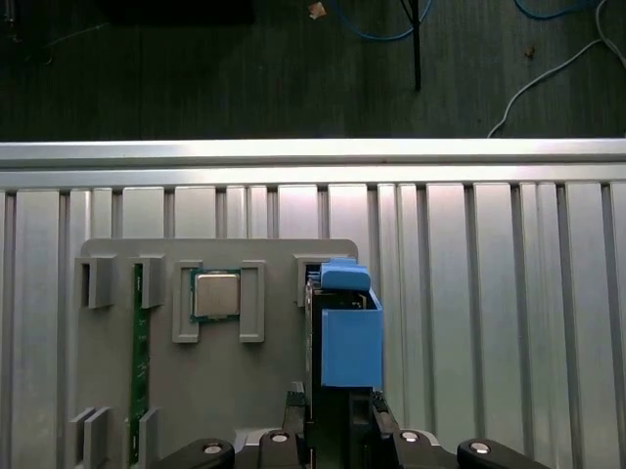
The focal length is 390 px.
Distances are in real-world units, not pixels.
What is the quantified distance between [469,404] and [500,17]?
1.313 metres

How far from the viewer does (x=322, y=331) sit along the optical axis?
123 mm

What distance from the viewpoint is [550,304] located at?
1.018 feet

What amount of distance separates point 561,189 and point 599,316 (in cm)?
10.8

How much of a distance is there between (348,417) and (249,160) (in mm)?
227

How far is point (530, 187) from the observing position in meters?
0.316

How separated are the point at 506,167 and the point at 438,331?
145 mm

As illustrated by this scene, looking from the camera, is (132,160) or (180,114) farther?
(180,114)

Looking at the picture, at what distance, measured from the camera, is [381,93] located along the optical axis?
1.158m

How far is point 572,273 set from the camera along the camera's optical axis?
1.024 ft

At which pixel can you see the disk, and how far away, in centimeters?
(351, 347), 11.9 centimeters

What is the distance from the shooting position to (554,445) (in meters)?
0.303

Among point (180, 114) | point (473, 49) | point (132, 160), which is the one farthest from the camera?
point (473, 49)

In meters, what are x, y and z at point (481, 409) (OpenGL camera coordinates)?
(0.132, -0.135, -0.301)

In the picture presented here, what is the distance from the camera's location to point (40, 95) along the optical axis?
1.102m

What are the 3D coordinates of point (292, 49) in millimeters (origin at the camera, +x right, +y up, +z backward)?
(-61, 566, -1148)

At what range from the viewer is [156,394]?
0.916 ft

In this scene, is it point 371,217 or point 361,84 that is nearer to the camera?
point 371,217
